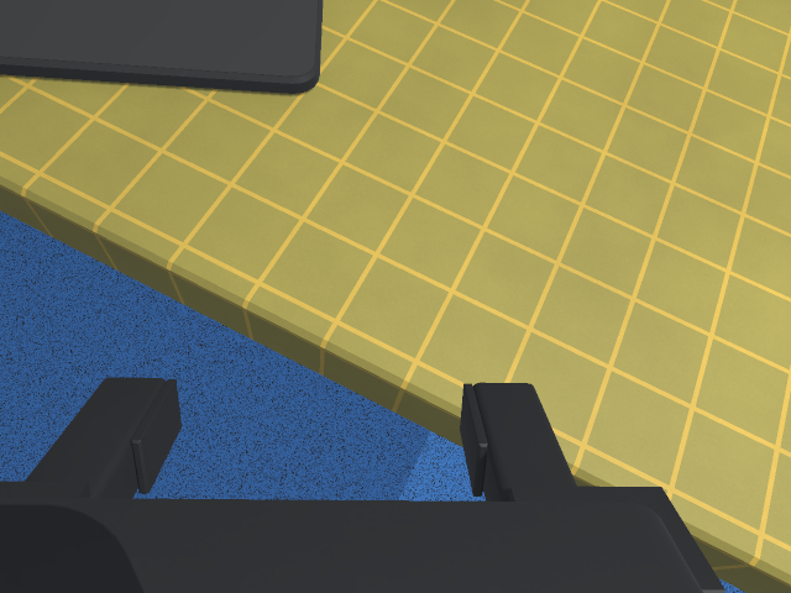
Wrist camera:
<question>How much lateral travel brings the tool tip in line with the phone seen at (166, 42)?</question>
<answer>Should be 6.5 centimetres to the left.</answer>
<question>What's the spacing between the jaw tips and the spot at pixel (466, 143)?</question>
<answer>It measures 14.0 centimetres.</answer>
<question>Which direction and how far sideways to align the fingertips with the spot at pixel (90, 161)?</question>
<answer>Roughly 8.6 centimetres to the left.</answer>
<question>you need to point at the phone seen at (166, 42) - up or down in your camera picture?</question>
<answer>The gripper should go up.</answer>
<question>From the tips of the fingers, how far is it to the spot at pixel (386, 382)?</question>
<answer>6.9 centimetres, roughly.</answer>
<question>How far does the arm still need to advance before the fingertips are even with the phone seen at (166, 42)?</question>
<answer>14.1 centimetres more.</answer>
